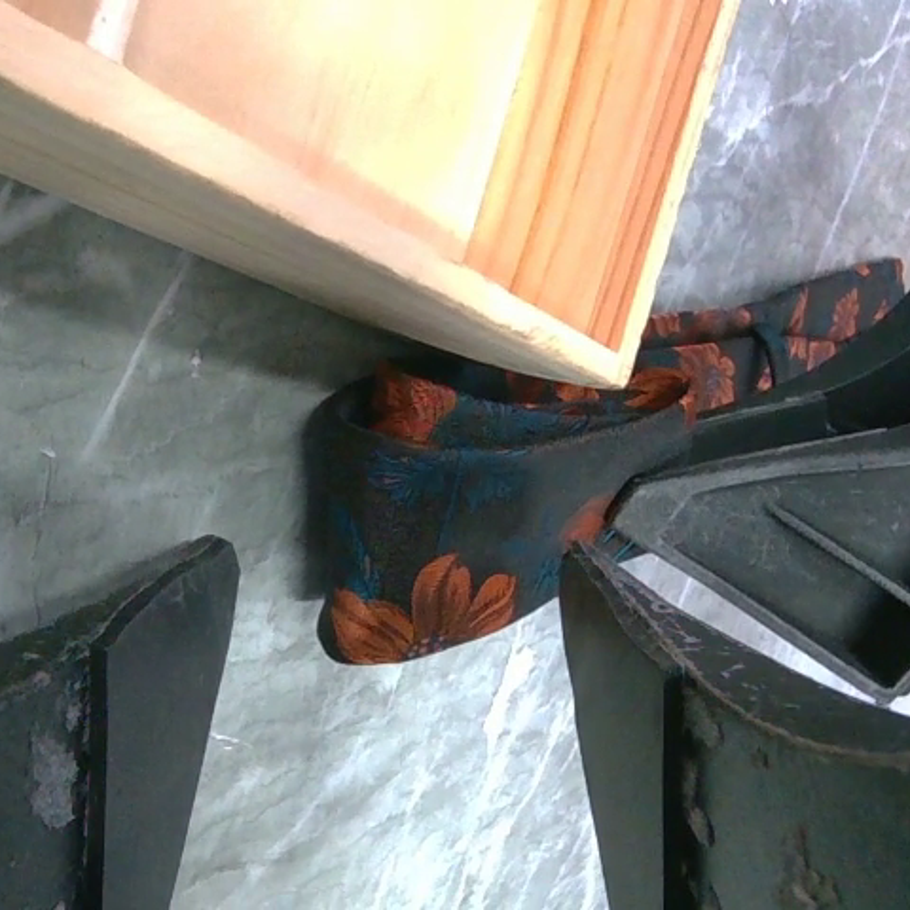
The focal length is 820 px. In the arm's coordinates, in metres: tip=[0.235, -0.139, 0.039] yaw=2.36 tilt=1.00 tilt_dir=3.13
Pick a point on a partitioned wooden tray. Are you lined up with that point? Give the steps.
Partitioned wooden tray: pixel (408, 152)
Going straight down, the gripper lands at: (377, 550)
Error right in the picture ≈ 0.029 m
Error up in the picture ≈ 0.073 m
Picture right, in the arm's axes = (cos(yaw), sin(yaw)) = (cos(2.36), sin(2.36)) = (-0.710, 0.704)
Picture up, in the arm's axes = (-sin(yaw), cos(yaw)) = (-0.704, -0.710)
Move = error right × picture right + error up × picture up = 0.029 × (-0.710, 0.704) + 0.073 × (-0.704, -0.710) = (-0.072, -0.031) m
Target = tip + move = (0.235, -0.139) + (-0.072, -0.031) = (0.163, -0.170) m
Distance to move = √((-0.072)² + (-0.031)²) = 0.078 m
Lined up (within 0.02 m)? 0.078 ≥ 0.02, so no
